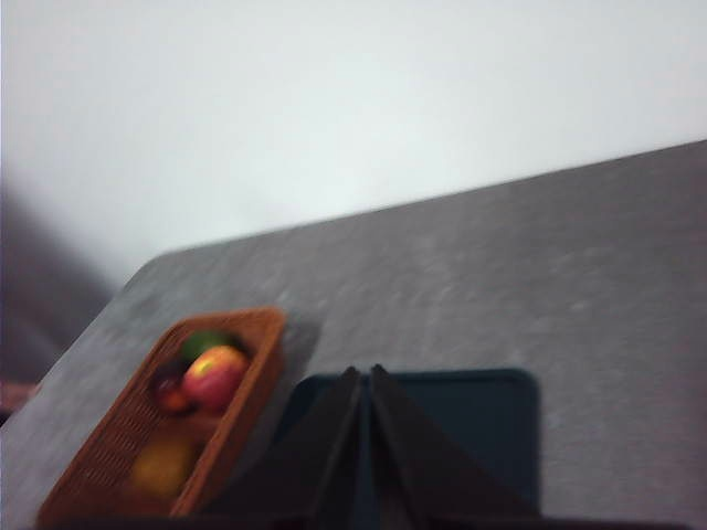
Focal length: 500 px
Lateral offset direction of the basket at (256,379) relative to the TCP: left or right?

left

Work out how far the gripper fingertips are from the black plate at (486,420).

about 36 cm

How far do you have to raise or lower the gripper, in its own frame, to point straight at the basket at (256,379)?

down: 24 cm

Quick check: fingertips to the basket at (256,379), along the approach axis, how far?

about 35 cm

